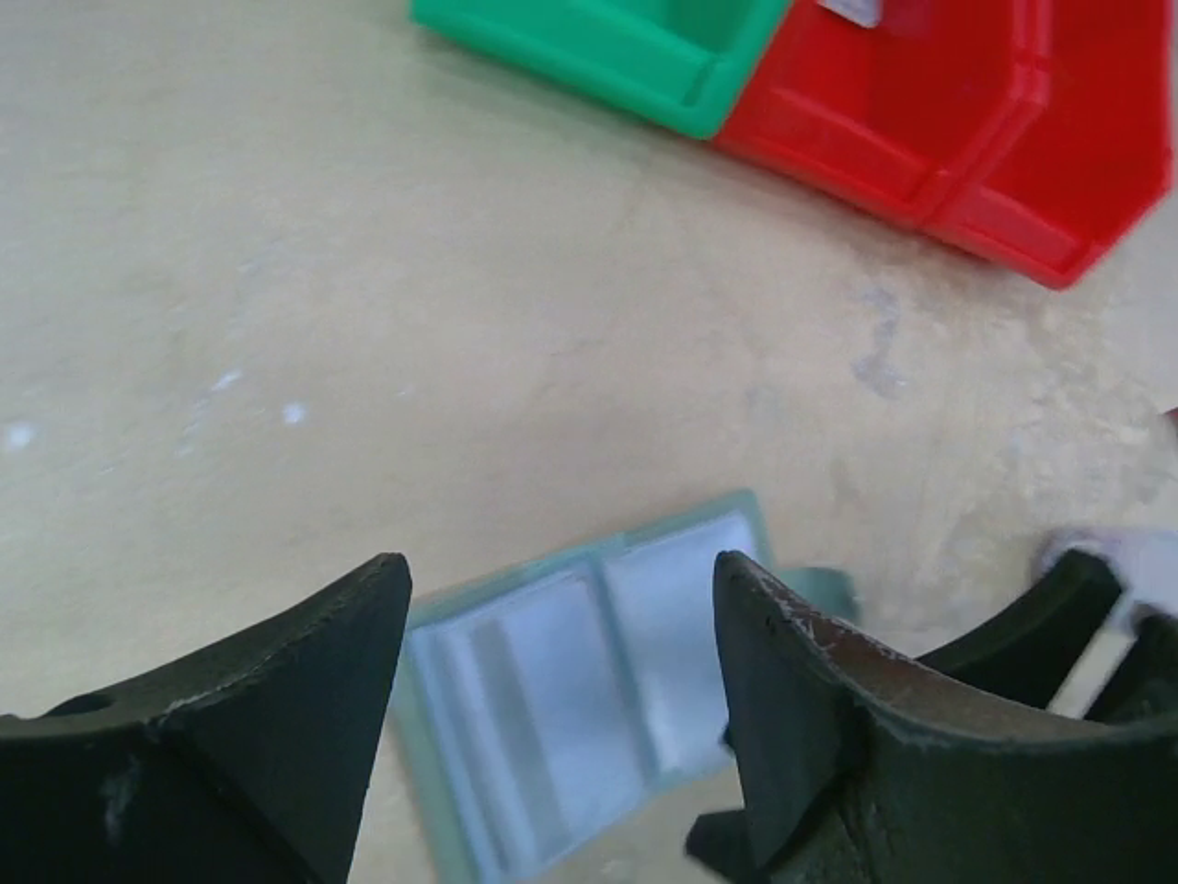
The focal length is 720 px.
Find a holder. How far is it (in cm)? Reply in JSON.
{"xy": [562, 575], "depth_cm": 26.4}
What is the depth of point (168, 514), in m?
0.212
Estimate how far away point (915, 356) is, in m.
0.370
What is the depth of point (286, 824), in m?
0.087
